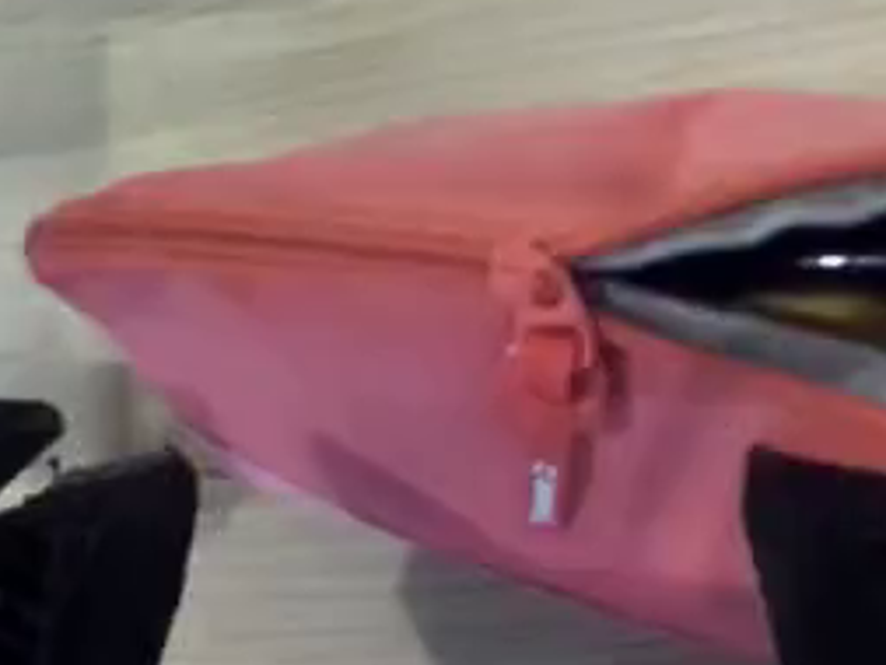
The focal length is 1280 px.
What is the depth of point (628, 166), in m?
0.199
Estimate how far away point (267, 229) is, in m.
0.215
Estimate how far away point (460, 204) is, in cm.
20.4
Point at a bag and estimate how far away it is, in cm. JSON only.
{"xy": [425, 306], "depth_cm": 20.5}
